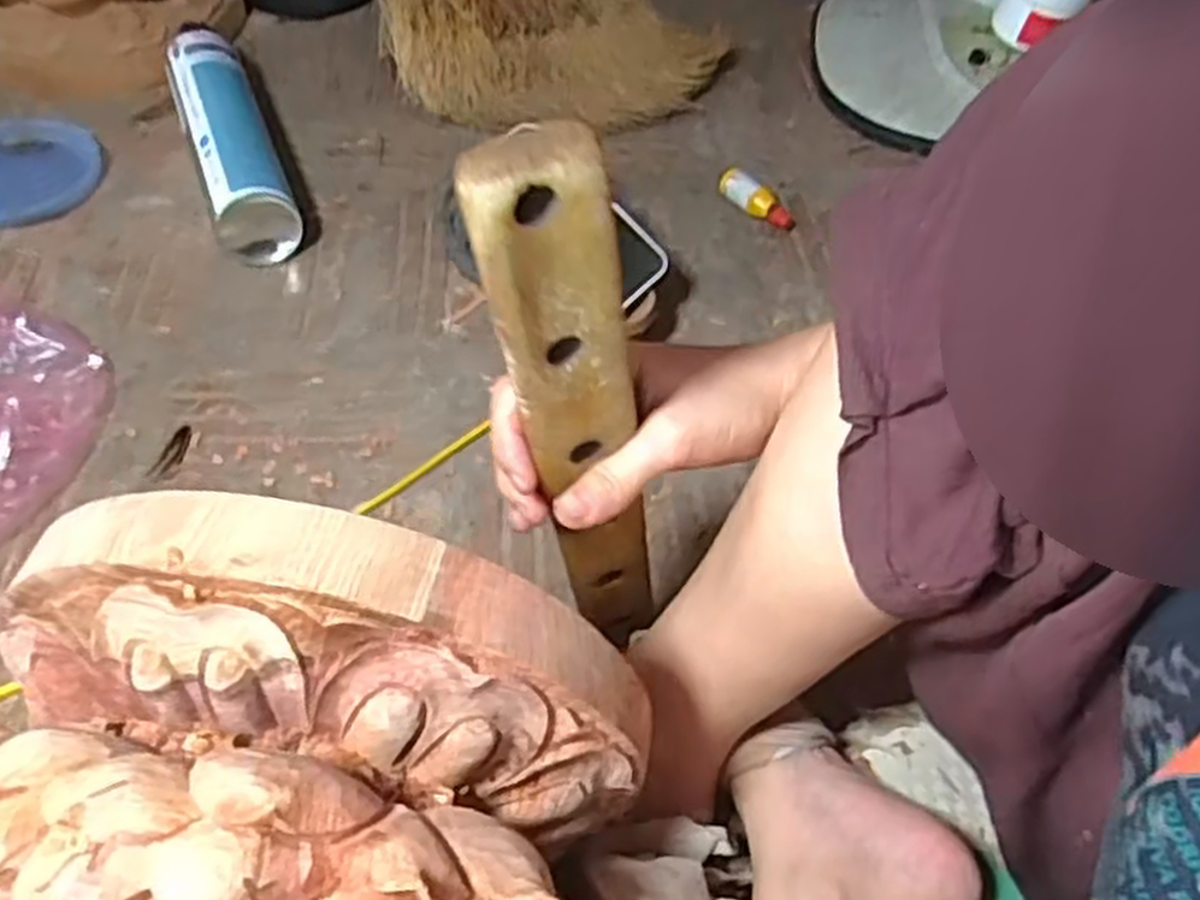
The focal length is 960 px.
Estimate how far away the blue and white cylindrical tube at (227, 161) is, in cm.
80.5
